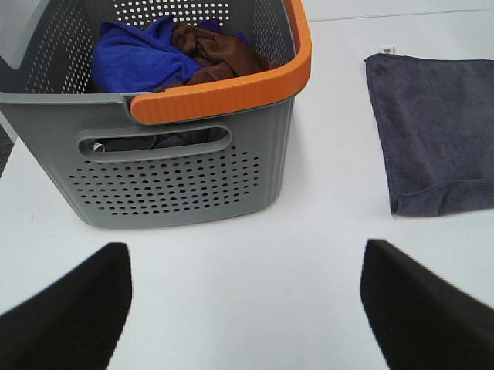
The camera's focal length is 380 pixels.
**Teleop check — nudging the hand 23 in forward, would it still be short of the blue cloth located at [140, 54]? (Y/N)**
N

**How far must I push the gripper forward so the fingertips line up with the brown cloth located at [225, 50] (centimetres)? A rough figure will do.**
39

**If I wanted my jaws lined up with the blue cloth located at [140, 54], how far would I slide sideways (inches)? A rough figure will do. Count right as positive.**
-5

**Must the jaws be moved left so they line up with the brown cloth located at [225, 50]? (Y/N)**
Y

